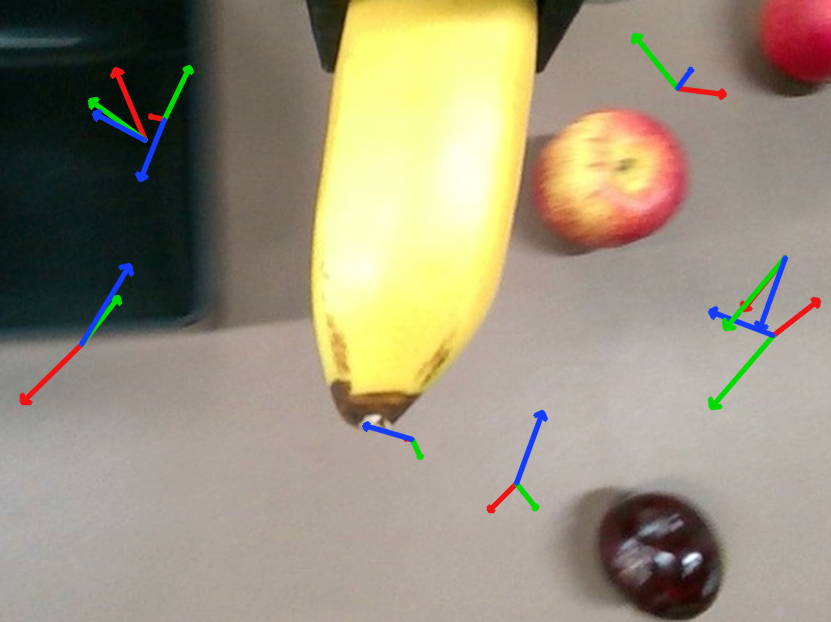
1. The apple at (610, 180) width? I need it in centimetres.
7.8 cm
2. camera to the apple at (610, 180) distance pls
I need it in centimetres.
35.5 cm
